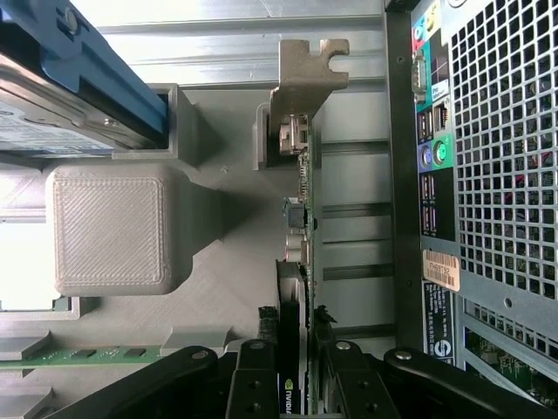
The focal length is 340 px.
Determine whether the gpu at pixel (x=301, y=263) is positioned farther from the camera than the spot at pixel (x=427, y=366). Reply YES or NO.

YES

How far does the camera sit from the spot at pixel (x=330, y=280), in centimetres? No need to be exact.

roughly 22cm

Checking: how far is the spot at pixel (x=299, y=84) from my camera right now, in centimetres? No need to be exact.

roughly 9cm

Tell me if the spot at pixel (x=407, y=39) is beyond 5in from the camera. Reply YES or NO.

YES

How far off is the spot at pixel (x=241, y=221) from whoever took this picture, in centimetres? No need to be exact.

roughly 22cm

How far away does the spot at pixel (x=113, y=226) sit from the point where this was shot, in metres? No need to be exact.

roughly 0.07m

